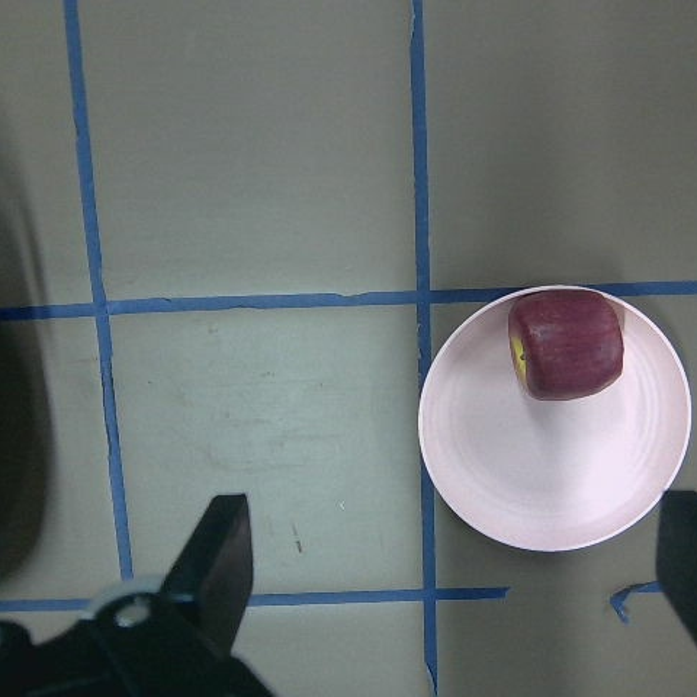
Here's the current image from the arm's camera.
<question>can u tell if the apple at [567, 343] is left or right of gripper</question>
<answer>Right</answer>
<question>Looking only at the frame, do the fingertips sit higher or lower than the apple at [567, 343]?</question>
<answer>Lower</answer>
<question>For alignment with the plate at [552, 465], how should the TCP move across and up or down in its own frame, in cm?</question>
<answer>Right: 9.5 centimetres and down: 12.7 centimetres</answer>
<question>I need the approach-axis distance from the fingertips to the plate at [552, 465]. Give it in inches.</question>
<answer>Roughly 13.7 inches</answer>
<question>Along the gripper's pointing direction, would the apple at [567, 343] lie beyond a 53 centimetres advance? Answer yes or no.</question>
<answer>No</answer>
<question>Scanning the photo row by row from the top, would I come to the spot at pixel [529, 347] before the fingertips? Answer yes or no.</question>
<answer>Yes</answer>
